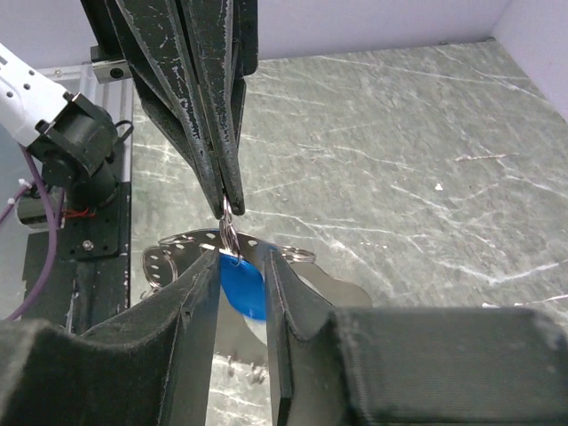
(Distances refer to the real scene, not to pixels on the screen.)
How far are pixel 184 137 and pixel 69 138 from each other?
0.290 m

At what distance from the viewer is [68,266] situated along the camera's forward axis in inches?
17.76

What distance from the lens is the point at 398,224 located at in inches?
20.76

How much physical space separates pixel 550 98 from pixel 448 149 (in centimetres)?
24.6

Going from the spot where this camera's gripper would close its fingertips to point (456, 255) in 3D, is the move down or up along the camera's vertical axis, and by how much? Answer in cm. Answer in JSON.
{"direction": "down", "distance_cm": 3.6}

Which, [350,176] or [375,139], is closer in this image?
[350,176]

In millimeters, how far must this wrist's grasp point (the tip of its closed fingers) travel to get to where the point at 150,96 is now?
89

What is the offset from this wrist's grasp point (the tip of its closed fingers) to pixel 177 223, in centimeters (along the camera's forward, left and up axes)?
(35.4, 12.6, 0.4)

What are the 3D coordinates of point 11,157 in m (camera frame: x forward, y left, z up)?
(0.536, 0.400, 0.082)

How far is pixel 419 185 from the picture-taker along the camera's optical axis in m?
0.566

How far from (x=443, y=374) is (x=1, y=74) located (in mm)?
446

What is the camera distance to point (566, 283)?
1.638ft

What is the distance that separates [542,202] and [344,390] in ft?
2.110

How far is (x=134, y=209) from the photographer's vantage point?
0.510 m

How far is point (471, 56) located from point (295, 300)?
808 millimetres

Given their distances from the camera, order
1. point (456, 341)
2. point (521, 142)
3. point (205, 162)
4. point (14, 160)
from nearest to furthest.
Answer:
point (456, 341) < point (205, 162) < point (14, 160) < point (521, 142)

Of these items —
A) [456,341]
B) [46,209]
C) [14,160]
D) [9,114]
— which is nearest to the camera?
[456,341]

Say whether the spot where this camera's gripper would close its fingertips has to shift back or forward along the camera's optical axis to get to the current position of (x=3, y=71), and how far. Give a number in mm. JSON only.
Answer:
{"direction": "forward", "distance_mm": 199}

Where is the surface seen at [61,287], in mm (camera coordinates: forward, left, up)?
(438, 264, -89)

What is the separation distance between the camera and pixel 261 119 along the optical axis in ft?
2.024

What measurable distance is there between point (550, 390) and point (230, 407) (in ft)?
1.348

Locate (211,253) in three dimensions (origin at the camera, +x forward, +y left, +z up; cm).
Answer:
(14.2, 2.7, -1.5)

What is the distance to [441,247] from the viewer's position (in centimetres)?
51.3

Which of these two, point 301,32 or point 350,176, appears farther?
point 301,32

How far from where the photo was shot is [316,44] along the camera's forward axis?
733 mm

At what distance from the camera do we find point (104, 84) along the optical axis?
25.06 inches

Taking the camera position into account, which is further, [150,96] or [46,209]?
[46,209]
